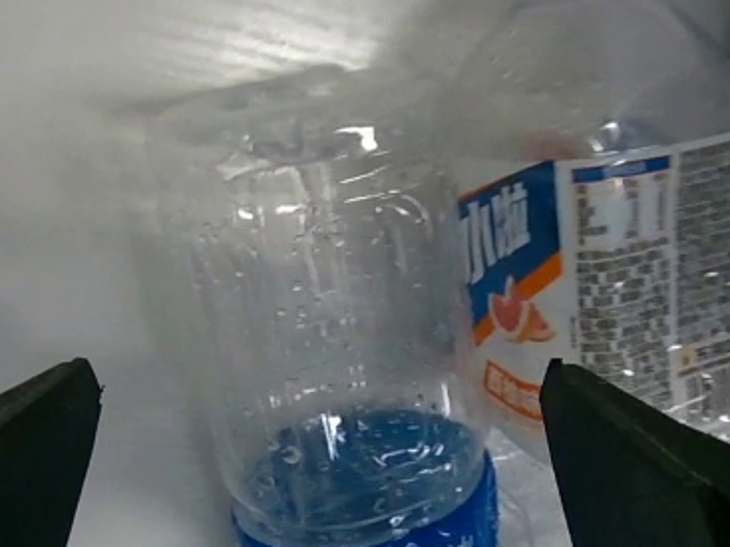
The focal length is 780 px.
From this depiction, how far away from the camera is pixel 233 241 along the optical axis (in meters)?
0.197

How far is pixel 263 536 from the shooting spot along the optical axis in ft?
0.570

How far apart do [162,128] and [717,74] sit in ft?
0.404

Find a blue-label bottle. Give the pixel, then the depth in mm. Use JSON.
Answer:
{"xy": [365, 480], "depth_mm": 177}

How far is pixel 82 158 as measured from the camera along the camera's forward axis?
0.588 ft

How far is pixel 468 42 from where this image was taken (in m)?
0.206

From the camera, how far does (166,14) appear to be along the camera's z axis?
0.178 meters

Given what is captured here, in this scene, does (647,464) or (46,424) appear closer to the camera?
(647,464)

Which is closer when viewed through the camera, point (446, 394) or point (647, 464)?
point (647, 464)

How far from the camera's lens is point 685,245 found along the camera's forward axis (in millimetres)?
167

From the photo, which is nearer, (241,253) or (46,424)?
(46,424)

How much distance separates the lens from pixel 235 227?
196 millimetres

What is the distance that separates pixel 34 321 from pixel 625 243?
0.136m

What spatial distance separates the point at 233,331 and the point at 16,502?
9.4 centimetres

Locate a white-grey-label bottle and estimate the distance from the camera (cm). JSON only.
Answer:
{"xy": [613, 259], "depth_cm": 16.2}

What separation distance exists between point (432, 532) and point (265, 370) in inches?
2.53

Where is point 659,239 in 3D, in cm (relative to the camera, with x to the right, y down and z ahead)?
(6.2, -0.7, 16.4)

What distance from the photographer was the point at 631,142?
6.17 inches

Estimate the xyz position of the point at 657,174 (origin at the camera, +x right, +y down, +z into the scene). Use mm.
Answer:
(59, -20, 159)
